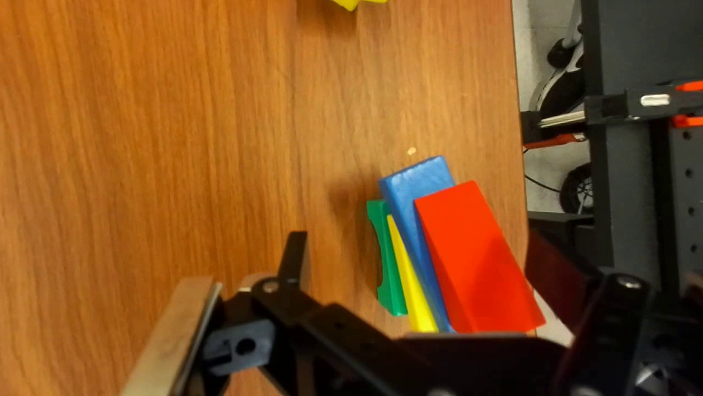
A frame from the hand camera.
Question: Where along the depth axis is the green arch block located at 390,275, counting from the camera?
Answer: 21.2 centimeters.

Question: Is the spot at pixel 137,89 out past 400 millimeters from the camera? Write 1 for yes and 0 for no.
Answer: 0

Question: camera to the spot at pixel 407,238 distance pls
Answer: 18.4 centimeters.

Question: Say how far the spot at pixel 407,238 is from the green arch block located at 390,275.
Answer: 3.6 centimeters.

